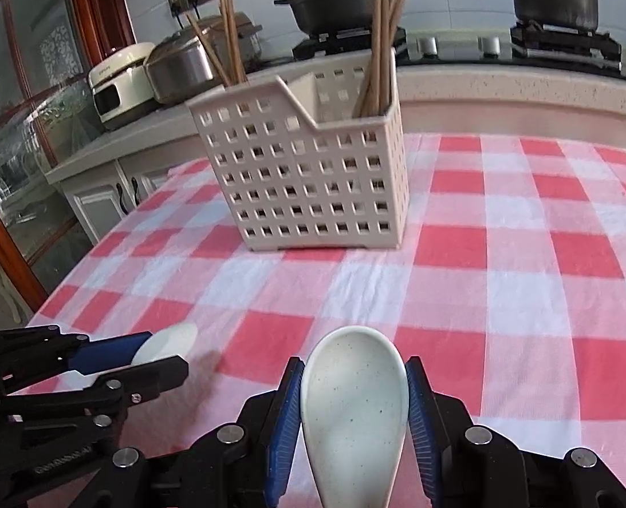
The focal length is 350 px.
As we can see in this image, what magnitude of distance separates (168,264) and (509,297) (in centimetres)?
31.9

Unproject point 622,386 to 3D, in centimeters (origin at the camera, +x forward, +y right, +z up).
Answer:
(12.9, 17.0, -7.1)

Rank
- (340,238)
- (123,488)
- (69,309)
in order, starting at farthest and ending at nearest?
(69,309)
(340,238)
(123,488)

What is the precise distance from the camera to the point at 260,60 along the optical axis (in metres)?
0.997

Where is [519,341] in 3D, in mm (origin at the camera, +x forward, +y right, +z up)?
(178, 121, -50)

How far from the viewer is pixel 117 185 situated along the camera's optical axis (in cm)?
80.5

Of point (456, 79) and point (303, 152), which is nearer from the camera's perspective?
point (303, 152)

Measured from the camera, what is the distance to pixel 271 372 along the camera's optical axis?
210 millimetres

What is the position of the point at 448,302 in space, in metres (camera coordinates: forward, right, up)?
(0.218, 0.089, -0.032)

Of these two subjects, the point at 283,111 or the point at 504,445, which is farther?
the point at 283,111

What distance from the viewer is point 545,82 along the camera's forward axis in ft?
1.139

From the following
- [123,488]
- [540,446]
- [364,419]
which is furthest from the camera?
[540,446]

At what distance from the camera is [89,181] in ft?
2.773

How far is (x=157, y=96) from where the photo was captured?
84.2cm

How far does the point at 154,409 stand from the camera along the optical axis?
0.679 ft

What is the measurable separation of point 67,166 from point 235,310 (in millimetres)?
916

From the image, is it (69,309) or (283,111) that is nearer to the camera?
(283,111)

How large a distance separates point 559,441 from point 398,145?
0.223m

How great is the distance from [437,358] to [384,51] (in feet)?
0.735

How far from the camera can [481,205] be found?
0.299 meters

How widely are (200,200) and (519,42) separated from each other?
662 millimetres

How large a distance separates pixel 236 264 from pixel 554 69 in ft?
1.693

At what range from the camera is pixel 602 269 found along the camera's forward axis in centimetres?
19.8
